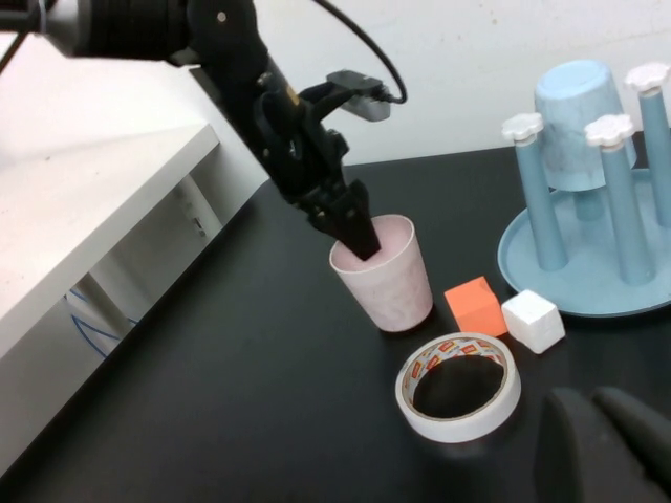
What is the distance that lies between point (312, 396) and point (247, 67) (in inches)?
10.47

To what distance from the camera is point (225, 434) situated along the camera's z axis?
0.533 meters

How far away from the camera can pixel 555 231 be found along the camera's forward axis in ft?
1.606

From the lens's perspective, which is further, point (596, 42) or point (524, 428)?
point (596, 42)

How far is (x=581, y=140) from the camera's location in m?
0.457

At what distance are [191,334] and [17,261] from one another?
1.092 feet

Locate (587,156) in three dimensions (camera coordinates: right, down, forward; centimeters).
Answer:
(18.8, -7.5, 46.2)

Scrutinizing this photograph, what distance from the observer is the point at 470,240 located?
0.603 m

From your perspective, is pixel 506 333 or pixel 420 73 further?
pixel 420 73

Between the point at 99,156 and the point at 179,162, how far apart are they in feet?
0.764

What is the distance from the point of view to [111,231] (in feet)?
2.789

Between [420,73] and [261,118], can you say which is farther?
[420,73]

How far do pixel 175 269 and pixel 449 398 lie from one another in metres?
0.814

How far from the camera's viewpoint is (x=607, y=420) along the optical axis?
97 millimetres

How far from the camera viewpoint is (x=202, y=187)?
109.9 centimetres

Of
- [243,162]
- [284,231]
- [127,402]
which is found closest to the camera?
[127,402]

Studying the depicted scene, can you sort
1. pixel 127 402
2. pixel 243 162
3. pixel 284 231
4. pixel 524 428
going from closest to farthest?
pixel 524 428, pixel 127 402, pixel 284 231, pixel 243 162

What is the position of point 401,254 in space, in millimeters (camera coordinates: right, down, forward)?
(57, -4, 490)

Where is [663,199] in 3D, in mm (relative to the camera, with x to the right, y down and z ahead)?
(253, -45, 482)

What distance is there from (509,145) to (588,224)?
0.807 ft

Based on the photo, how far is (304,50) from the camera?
2.651 feet

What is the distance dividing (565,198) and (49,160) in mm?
997

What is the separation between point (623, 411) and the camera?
101 millimetres
